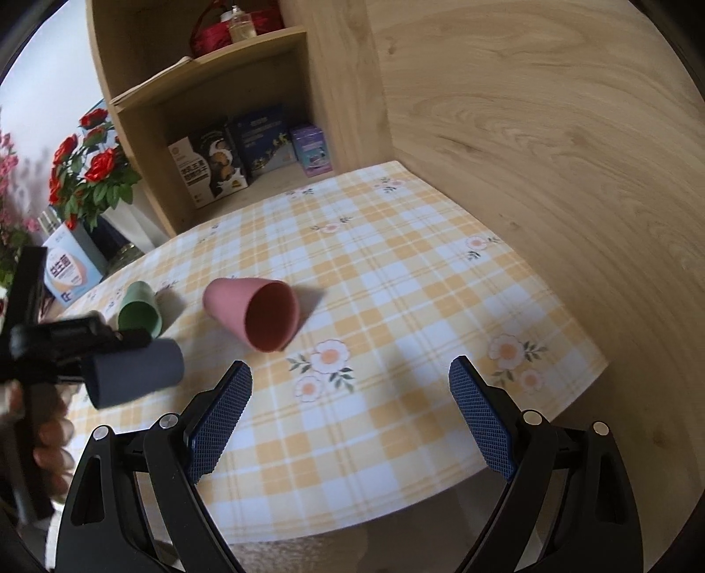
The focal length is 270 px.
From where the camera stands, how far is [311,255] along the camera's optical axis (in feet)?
1.219

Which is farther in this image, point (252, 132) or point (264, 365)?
point (252, 132)

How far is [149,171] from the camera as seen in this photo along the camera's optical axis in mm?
428

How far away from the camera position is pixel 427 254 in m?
0.329

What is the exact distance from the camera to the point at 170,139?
565mm

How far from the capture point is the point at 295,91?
25.97 inches

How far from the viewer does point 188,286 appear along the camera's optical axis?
1.268ft

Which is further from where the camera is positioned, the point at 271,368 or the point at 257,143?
the point at 257,143

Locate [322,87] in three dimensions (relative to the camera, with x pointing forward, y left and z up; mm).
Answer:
(423, 51, 403)

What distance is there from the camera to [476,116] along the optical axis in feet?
0.868

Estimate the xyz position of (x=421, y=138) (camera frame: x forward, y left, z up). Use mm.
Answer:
(419, -130, 277)

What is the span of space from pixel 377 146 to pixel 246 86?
47.8cm

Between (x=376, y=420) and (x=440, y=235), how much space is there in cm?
25.5

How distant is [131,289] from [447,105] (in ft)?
1.773

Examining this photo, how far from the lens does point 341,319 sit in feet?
0.935

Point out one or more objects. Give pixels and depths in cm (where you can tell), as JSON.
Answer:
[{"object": "vase", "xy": [137, 220], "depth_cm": 47.2}, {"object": "yellow checked tablecloth", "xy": [397, 287], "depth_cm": 30.2}, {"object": "box", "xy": [66, 269]}, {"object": "green cup", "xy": [139, 309], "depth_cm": 34.7}, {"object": "wooden wall", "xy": [551, 154], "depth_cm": 18.7}, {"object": "pink cup", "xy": [256, 309], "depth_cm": 29.4}]

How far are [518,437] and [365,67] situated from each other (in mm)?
603

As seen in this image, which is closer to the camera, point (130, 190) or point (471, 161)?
point (471, 161)
